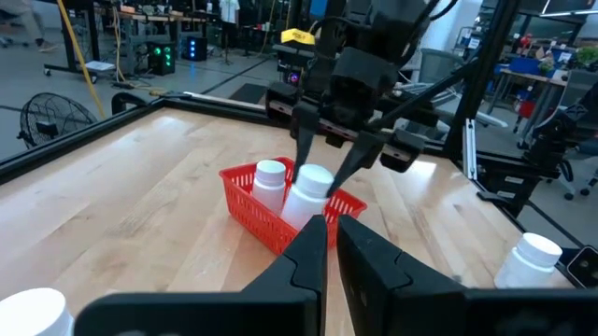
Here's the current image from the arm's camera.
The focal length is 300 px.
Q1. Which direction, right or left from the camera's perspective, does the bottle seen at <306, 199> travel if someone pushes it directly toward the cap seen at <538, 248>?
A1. right

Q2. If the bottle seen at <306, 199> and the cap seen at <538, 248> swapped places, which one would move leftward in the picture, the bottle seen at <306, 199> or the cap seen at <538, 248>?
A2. the cap

